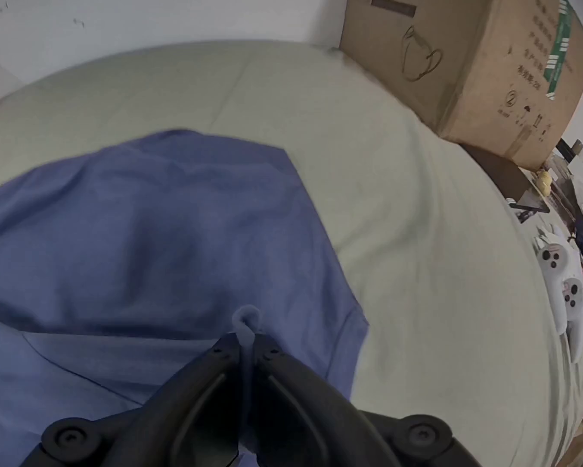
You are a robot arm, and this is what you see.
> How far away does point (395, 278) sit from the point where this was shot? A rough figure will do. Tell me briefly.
From the lens, point (395, 278) is about 7 inches away.
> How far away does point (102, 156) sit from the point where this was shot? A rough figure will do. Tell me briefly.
From the lens, point (102, 156) is about 7 inches away.
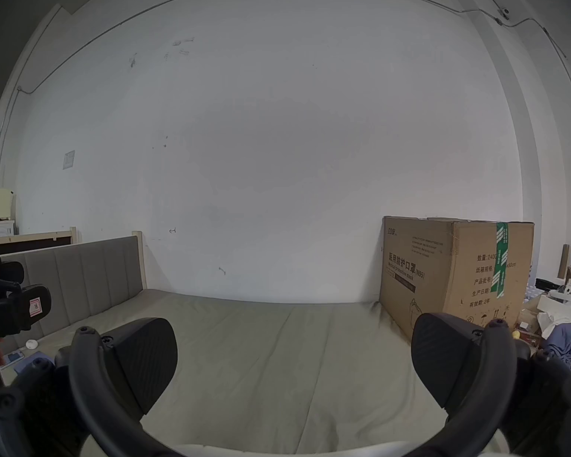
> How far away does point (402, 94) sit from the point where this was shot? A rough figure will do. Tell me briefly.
From the lens, point (402, 94) is about 40 inches away.
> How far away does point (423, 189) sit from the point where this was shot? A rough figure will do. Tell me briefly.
From the lens, point (423, 189) is about 42 inches away.
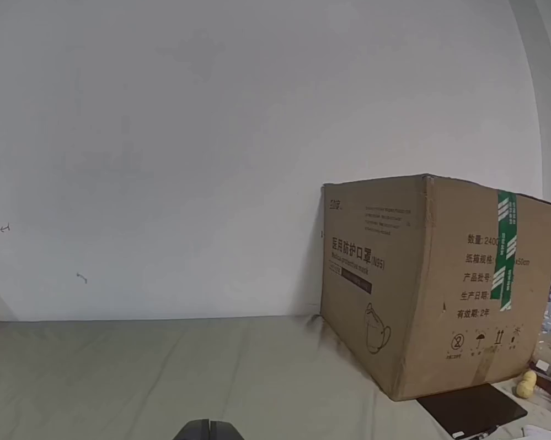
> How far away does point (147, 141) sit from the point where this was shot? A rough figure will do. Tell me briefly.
From the lens, point (147, 141) is about 41 inches away.
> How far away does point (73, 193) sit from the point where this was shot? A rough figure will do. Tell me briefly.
From the lens, point (73, 193) is about 39 inches away.
